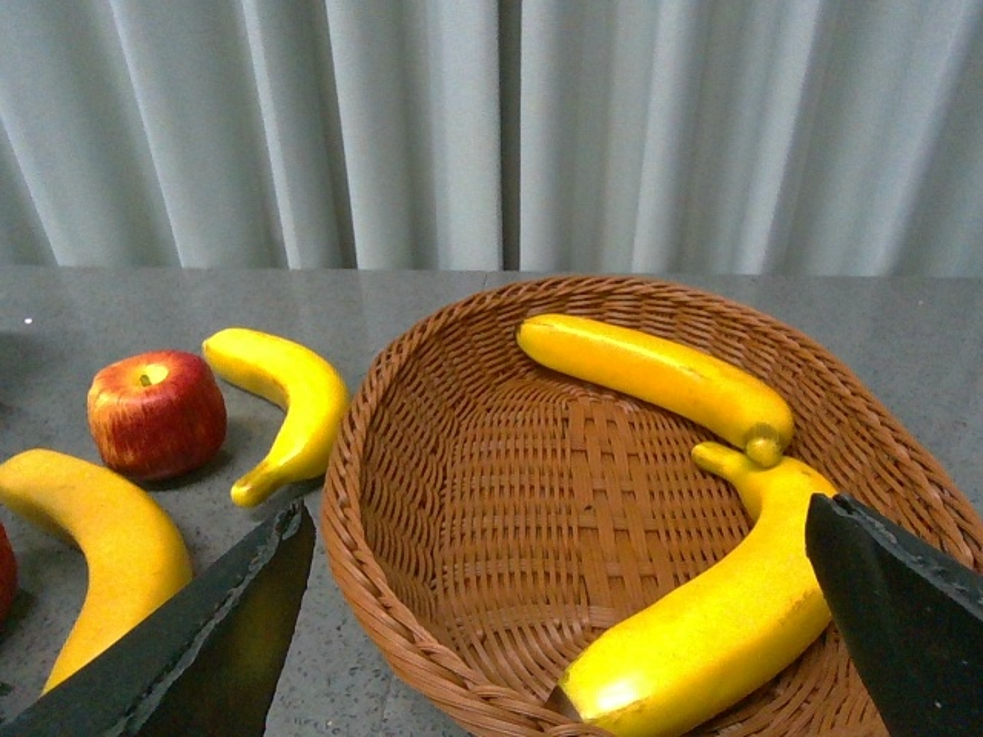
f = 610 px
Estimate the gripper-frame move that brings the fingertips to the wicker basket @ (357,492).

6.2 cm left, 9.2 cm down and 11.1 cm forward

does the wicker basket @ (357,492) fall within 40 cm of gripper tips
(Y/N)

Y

